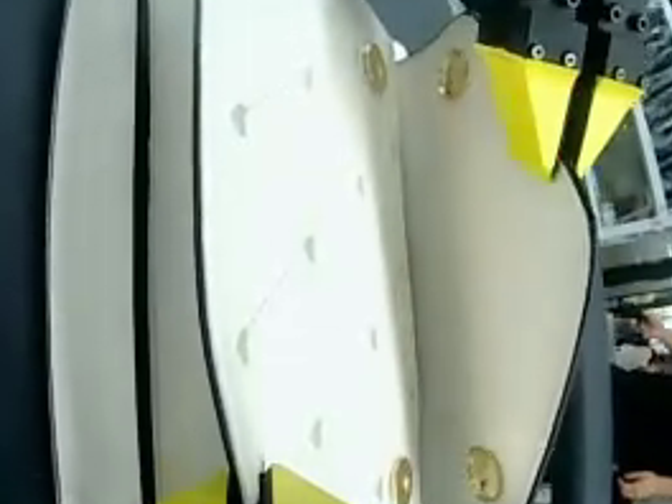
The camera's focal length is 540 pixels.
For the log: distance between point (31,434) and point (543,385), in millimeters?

144

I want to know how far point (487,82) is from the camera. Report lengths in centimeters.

17.4

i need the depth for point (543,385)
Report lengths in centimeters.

15.4

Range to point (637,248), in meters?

2.558

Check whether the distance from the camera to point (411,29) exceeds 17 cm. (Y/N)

Y

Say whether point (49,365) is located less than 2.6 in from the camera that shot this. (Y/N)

N

